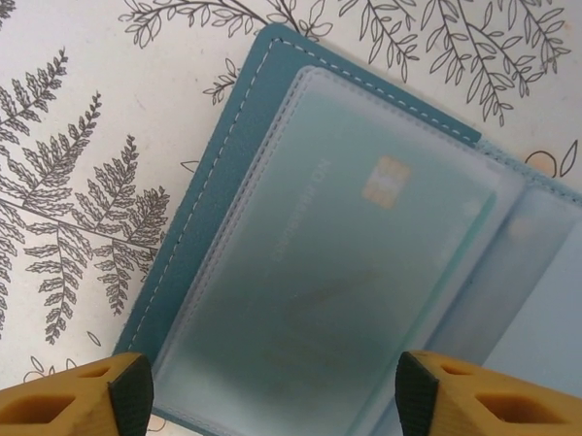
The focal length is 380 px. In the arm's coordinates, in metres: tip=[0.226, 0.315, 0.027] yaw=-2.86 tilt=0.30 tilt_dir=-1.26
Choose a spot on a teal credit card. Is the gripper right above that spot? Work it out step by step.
Teal credit card: at (359, 214)
Spot straight below the gripper: (274, 355)
Gap right in the image: about 0.022 m
Gap up in the image: about 0.039 m
Image right, in the arm's axes = (cos(yaw), sin(yaw)) = (cos(-2.86), sin(-2.86)) = (-0.961, -0.278)
Image up, in the arm's axes = (-sin(yaw), cos(yaw)) = (0.278, -0.961)
Move = gap right * image right + gap up * image up = 0.022 * (-0.961, -0.278) + 0.039 * (0.278, -0.961) = (-0.010, -0.044) m
Goal = tip + move = (0.226, 0.315) + (-0.010, -0.044) = (0.216, 0.271) m
Length of the move = sqrt((-0.010)^2 + (-0.044)^2) = 0.045 m
Lined up (within 0.02 m)? 0.045 >= 0.02, so no
